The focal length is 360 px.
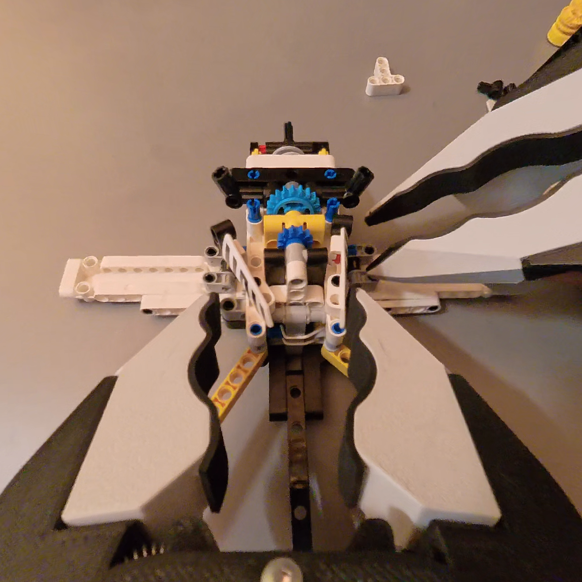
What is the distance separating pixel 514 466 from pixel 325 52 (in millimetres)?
281

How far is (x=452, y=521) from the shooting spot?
5.7 cm

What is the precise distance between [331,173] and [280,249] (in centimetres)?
3.9

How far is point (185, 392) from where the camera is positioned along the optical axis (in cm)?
8.5

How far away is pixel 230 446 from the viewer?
0.527 feet

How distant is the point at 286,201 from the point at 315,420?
0.101m

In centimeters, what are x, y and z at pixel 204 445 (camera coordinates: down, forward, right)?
(3.3, 7.0, -1.8)

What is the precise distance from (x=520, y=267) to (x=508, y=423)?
0.290 ft

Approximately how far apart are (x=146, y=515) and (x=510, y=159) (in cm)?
17.5

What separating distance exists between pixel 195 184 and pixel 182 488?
0.191 m

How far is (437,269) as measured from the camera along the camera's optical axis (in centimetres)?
14.9

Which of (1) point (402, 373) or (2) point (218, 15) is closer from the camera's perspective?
(1) point (402, 373)

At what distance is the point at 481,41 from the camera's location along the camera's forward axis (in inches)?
10.87

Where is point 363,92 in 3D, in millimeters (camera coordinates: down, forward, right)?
(-127, 255, 47)

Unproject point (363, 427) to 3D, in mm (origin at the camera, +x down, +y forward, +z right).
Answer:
(31, 75, 16)

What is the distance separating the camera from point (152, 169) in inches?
8.88

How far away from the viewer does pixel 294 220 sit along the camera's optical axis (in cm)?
14.2

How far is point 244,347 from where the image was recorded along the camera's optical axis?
0.592 ft

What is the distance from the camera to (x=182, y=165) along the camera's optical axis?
0.227 meters
